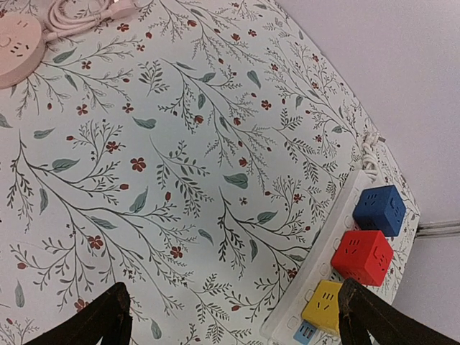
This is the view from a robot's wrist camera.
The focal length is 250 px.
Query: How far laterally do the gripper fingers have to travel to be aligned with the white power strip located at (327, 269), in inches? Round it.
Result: right: 5 inches
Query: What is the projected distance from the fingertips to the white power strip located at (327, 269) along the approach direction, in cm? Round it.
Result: roughly 15 centimetres
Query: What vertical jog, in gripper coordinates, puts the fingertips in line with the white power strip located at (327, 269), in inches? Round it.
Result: down: 6 inches
